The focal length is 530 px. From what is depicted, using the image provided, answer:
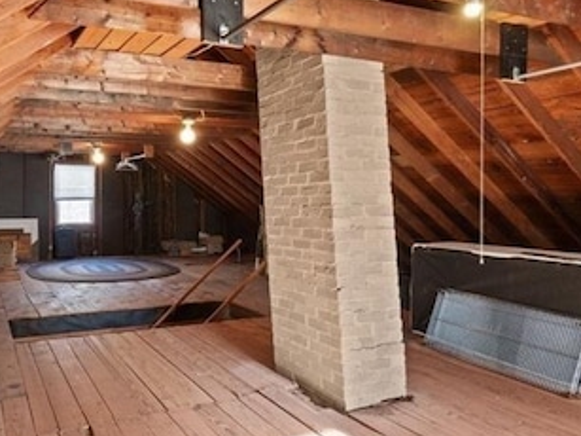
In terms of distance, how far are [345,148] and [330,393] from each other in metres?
1.46

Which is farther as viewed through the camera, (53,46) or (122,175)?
(122,175)

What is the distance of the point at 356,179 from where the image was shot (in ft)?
10.6

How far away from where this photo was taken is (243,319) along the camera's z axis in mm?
5641

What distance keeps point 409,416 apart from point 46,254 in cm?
1000

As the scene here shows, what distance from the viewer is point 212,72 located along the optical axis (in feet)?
15.5

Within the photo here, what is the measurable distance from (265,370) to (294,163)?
1.51 metres

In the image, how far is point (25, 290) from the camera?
6955mm

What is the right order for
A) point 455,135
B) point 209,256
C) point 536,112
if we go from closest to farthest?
point 536,112
point 455,135
point 209,256

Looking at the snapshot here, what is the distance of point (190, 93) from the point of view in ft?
17.2

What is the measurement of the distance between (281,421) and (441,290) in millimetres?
2271

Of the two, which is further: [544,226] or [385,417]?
[544,226]

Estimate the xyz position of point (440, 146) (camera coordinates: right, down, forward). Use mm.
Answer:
(1312, -648, 4932)

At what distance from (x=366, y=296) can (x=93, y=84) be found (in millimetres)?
3274

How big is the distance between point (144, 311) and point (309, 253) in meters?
3.59

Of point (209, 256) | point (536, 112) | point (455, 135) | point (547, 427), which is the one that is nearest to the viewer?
point (547, 427)

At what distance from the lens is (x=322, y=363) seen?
3316 millimetres

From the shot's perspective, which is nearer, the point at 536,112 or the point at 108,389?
the point at 108,389

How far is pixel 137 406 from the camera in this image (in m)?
3.15

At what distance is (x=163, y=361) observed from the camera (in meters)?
4.01

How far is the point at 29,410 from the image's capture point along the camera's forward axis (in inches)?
119

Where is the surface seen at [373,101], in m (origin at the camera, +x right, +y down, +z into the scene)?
(0.49, -0.72, 3.32)

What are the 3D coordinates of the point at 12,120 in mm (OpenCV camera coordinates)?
(-3463, -1211, 6165)
